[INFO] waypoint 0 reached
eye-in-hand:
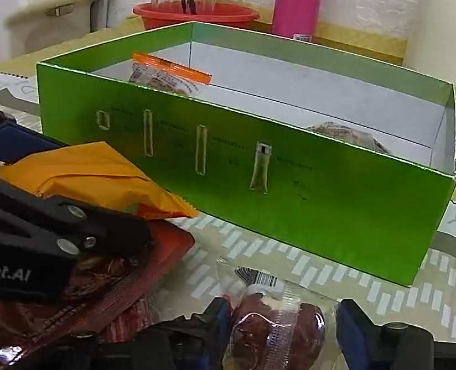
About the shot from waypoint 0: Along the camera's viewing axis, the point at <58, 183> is 152 mm out.
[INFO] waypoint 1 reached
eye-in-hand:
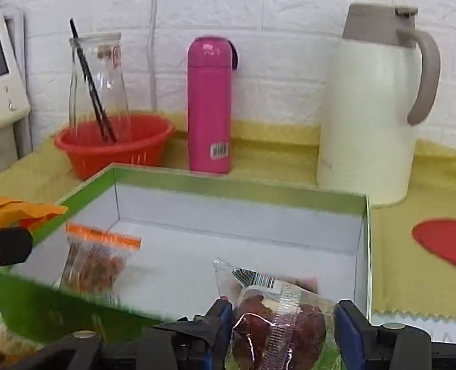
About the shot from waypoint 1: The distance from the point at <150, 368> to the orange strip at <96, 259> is 269 mm.
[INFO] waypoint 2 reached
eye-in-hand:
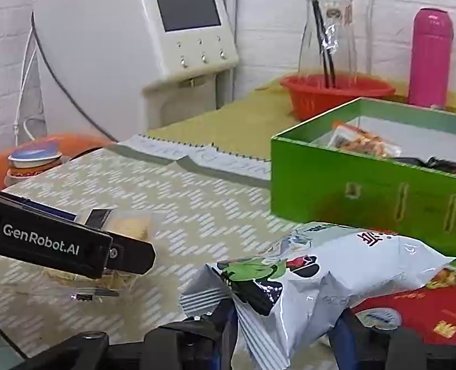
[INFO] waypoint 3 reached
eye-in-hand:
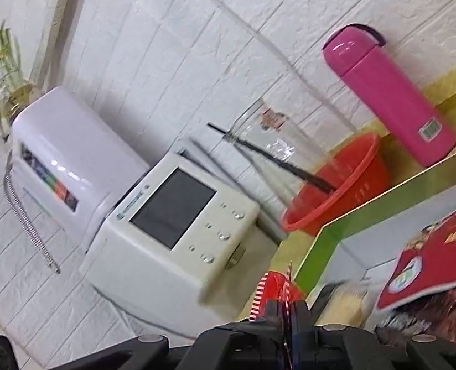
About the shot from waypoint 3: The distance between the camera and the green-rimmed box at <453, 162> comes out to 272 mm.
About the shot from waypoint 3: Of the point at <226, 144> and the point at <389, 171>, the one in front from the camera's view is the point at <389, 171>.
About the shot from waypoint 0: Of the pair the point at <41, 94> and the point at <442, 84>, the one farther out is the point at <442, 84>.
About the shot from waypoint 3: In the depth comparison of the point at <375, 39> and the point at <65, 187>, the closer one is the point at <375, 39>.
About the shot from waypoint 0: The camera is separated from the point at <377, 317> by 183 mm.
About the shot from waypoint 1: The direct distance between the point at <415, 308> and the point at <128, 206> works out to 321 mm.
